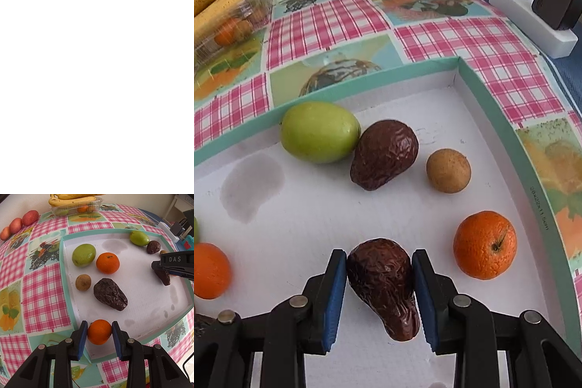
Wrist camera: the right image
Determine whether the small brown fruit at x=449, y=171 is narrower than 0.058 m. yes
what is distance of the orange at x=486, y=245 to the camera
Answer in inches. Roughly 4.2 in from the viewpoint.
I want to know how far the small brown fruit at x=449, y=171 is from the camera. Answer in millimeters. About 127 mm.
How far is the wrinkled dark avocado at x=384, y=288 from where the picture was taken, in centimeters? 10.3 cm or so.
